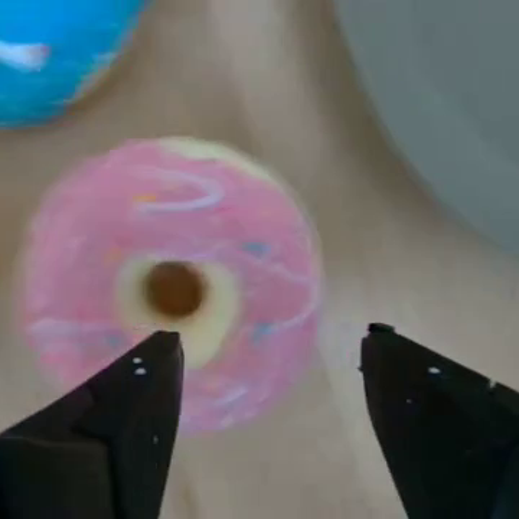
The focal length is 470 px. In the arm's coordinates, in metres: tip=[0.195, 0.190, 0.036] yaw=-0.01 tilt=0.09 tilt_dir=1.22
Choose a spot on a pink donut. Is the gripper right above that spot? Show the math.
Pink donut: pixel (175, 294)
Going straight down, the gripper lands at: (255, 281)
Gap right in the image ≈ -0.026 m
Gap up in the image ≈ -0.003 m
Image right, in the arm's axes = (cos(yaw), sin(yaw)) = (cos(-0.01), sin(-0.01)) = (1.000, -0.010)
Image up, in the arm's axes = (-sin(yaw), cos(yaw)) = (0.010, 1.000)
Move = gap right * image right + gap up * image up = -0.026 * (1.000, -0.010) + (-0.003) * (0.010, 1.000) = (-0.026, -0.003) m
Goal = tip + move = (0.195, 0.190) + (-0.026, -0.003) = (0.169, 0.187) m
Length of the move = sqrt((-0.026)^2 + (-0.003)^2) = 0.026 m
Lined up (within 0.02 m)? 0.026 >= 0.02, so no
